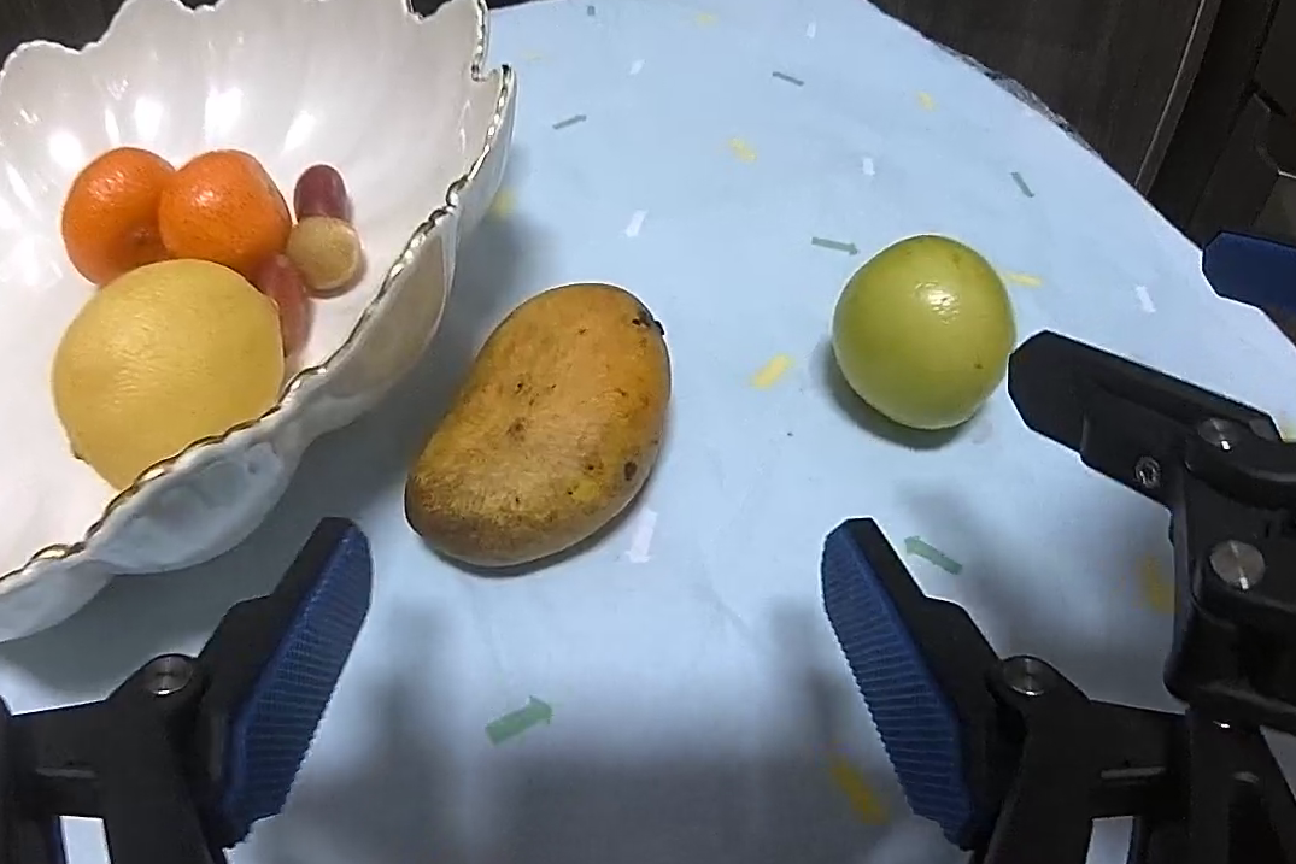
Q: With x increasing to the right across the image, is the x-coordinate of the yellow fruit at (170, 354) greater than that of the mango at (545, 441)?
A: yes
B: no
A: B
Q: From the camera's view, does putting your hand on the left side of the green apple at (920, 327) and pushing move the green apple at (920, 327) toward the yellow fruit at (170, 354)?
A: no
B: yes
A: A
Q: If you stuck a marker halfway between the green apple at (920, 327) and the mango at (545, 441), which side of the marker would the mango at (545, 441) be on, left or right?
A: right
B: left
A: B
